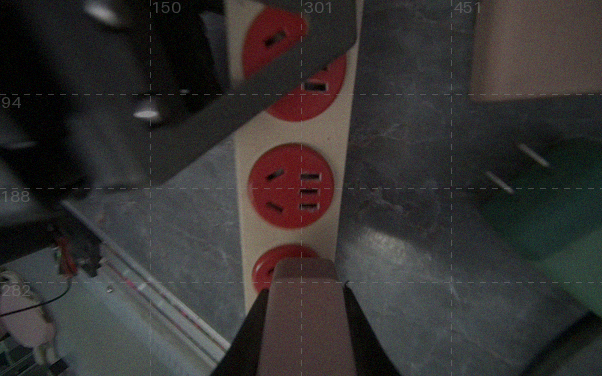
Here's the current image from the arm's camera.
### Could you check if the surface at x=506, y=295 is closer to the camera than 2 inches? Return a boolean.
False

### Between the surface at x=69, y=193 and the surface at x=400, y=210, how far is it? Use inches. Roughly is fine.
5 inches

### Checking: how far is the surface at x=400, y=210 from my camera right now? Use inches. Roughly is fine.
5 inches

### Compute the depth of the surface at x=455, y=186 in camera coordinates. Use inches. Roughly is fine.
4 inches

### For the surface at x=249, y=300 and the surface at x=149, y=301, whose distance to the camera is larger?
The surface at x=149, y=301

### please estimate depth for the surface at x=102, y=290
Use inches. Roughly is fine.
12 inches

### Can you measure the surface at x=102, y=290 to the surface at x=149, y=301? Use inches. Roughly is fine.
4 inches

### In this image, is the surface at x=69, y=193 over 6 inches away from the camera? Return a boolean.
False

